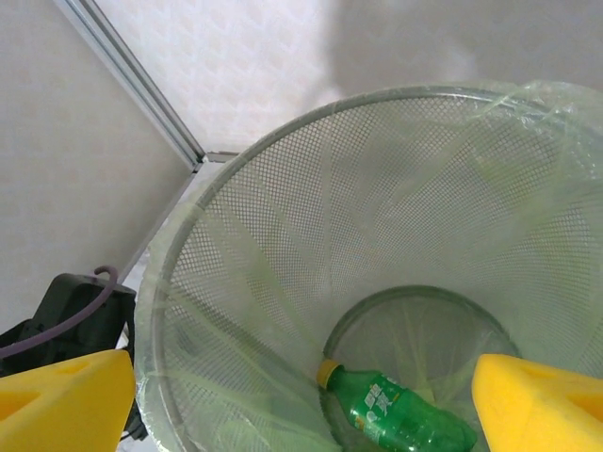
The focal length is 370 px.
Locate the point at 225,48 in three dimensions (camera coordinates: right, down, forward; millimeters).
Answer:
(-113, -271, 552)

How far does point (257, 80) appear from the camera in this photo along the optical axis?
0.582 m

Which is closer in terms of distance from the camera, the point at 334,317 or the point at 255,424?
the point at 255,424

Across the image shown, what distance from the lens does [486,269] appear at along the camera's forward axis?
34.8cm

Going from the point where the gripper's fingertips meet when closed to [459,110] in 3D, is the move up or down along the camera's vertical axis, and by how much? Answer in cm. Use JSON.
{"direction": "up", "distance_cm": 11.3}

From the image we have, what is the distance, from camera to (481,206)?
28.9 cm

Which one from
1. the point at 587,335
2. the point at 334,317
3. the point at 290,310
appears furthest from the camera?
the point at 334,317

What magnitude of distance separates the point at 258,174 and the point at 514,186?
0.589ft

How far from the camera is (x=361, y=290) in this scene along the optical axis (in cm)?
44.7

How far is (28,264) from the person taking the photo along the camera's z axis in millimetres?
594

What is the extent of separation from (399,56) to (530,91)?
276 millimetres

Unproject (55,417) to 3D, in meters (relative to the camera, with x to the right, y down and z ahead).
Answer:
(-0.044, 0.034, 0.066)

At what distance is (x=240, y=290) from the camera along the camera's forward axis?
0.296 meters

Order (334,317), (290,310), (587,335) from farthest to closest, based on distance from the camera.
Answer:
(334,317), (290,310), (587,335)

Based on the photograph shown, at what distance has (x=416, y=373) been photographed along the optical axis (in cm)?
40.6

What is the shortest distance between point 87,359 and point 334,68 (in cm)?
49.6

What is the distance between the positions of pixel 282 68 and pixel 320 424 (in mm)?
465

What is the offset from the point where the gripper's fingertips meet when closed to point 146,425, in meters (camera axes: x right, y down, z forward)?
(-0.075, 0.058, 0.083)

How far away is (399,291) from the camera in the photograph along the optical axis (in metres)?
0.457

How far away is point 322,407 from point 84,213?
1.765 feet

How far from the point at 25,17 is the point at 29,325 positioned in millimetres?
489

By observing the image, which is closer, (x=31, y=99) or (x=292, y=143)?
(x=292, y=143)

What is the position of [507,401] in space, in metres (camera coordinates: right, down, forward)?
(0.045, 0.037, 0.079)

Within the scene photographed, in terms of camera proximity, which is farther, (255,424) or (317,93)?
(317,93)

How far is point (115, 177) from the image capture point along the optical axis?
705mm

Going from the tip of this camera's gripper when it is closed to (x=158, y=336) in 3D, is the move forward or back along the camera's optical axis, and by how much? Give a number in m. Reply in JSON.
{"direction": "forward", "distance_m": 0.118}

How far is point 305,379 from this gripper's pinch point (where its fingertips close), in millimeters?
318
